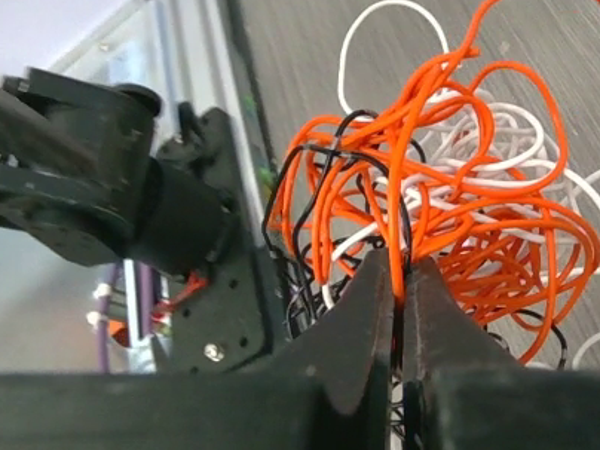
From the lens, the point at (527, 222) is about 13.9 centimeters away.
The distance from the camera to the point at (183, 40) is 56.9 centimeters.
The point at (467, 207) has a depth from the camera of 13.5 centimeters.
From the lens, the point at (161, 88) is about 55.7 centimeters away.
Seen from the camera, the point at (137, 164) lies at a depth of 36.0 centimeters.
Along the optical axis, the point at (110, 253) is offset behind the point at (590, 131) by 6.7 centimeters.
